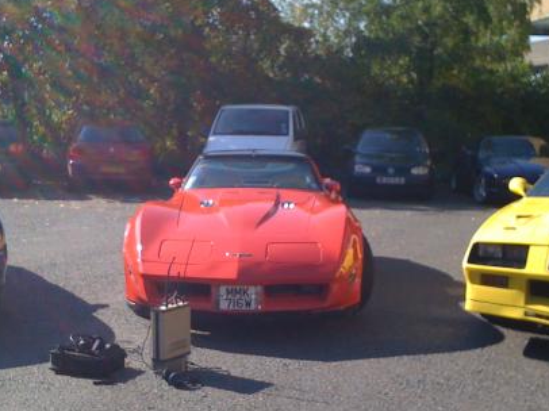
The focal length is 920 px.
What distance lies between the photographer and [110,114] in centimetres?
2073

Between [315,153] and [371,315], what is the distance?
49.7 feet

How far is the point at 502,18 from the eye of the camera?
103 ft

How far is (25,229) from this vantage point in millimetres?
12442

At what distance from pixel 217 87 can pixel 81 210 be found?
302 inches

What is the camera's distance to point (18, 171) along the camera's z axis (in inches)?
704

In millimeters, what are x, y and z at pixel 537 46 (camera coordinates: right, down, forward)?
(12927, -7804, 45654)

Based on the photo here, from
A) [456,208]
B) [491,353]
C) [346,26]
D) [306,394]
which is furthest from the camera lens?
[346,26]

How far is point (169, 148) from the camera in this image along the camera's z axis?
21704mm

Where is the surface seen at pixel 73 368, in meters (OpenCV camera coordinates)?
(-1.23, 1.00, 5.65)

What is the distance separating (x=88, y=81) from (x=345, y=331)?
48.0ft

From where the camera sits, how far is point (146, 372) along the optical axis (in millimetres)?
5764

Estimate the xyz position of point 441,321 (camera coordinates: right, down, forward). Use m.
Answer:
(1.33, 0.92, 7.33)

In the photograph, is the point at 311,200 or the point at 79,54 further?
the point at 79,54

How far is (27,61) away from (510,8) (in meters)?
18.8

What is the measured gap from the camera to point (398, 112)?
22816mm

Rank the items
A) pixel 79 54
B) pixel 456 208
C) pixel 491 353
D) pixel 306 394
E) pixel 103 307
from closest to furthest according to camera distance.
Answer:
1. pixel 306 394
2. pixel 491 353
3. pixel 103 307
4. pixel 456 208
5. pixel 79 54

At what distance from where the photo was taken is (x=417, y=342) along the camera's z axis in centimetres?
663

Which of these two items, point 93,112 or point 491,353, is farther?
point 93,112

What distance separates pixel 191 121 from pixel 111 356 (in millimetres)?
16175

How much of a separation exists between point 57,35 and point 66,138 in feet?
7.69

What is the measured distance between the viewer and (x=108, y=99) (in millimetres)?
20506

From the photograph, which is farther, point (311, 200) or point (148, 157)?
point (148, 157)
